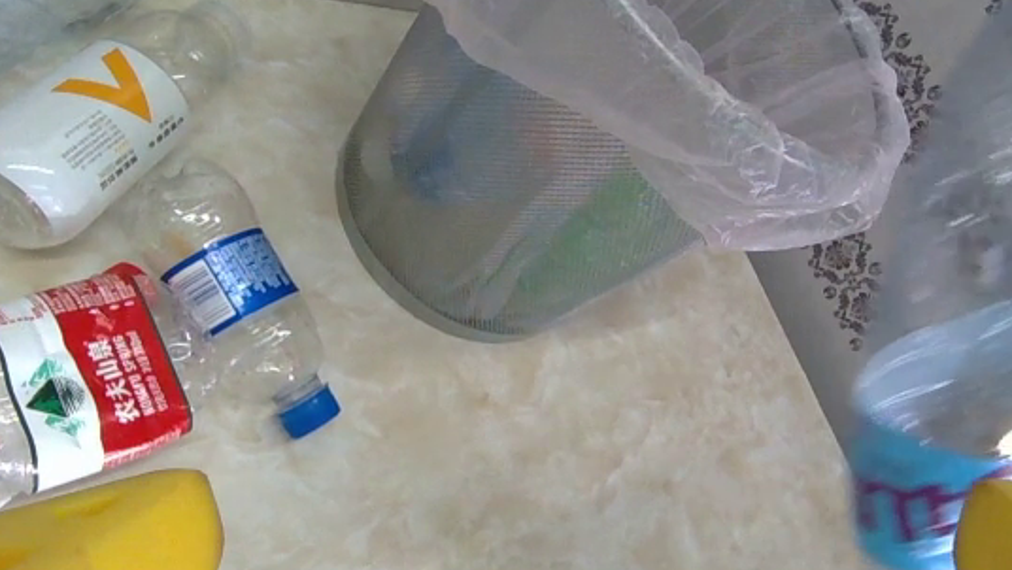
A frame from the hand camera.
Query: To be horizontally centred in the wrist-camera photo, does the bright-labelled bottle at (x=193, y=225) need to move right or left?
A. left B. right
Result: B
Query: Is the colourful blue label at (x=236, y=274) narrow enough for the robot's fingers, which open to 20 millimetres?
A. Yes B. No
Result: B
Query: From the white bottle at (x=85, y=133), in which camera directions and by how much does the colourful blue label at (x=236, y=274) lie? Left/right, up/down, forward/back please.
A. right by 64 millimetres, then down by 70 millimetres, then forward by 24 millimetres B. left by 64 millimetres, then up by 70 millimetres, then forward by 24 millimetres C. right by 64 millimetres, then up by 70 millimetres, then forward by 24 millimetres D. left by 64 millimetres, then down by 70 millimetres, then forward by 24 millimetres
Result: A
